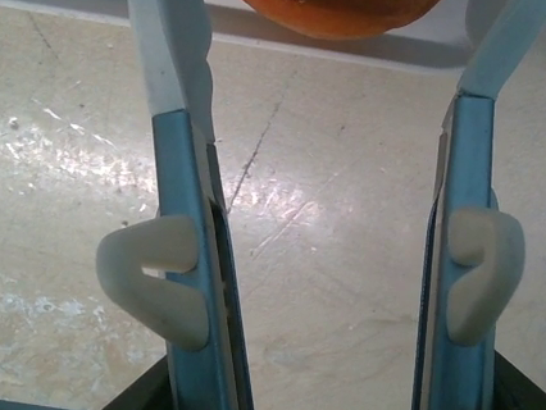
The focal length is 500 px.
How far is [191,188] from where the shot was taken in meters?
0.08

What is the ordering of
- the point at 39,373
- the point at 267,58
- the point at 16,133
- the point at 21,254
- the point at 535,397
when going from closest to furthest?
the point at 535,397
the point at 267,58
the point at 16,133
the point at 21,254
the point at 39,373

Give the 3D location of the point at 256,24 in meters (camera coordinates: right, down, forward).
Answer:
(-0.005, -0.060, 0.169)

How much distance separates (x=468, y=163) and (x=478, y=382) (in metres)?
0.03

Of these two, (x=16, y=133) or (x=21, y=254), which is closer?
(x=16, y=133)

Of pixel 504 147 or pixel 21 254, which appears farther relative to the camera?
pixel 21 254

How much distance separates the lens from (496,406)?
7.0 cm

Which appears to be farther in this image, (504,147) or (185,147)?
(504,147)

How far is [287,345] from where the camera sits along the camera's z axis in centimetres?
23.6

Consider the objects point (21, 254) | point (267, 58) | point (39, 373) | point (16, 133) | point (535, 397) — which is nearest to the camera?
point (535, 397)

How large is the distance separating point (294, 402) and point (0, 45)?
20.0 centimetres

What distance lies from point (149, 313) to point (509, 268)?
5.1 cm

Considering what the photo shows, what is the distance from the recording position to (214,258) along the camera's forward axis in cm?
8.0

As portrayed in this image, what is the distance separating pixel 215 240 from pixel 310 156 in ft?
0.39

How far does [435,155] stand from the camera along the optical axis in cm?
18.9

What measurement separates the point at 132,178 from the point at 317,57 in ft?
0.28

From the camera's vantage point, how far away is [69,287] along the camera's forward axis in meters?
0.23

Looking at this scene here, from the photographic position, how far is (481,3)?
89 mm

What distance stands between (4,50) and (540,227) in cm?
21.7

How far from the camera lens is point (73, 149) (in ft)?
0.66

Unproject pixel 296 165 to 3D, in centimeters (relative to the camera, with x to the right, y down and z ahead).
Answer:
(1.0, -1.5, 19.6)

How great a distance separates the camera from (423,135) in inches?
7.34

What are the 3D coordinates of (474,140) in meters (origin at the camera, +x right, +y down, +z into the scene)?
(0.032, -0.010, 0.078)
